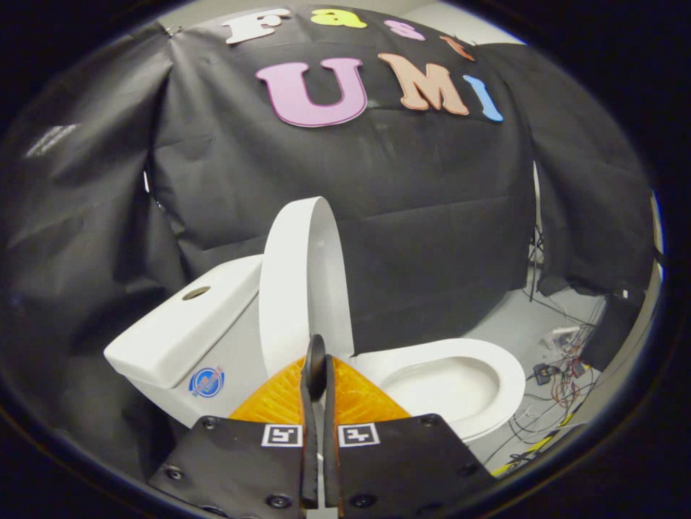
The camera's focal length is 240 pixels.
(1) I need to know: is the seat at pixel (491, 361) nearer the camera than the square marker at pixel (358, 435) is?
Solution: No.
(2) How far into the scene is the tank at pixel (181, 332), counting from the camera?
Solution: It's 16.9 cm away.
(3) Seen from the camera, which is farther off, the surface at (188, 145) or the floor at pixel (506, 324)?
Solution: Probably the floor at pixel (506, 324).
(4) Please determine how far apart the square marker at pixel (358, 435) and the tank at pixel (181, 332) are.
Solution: I get 19.2 cm.
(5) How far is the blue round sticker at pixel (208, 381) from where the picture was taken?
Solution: I'd estimate 17.2 cm.
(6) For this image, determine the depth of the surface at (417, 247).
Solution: About 71.1 cm.
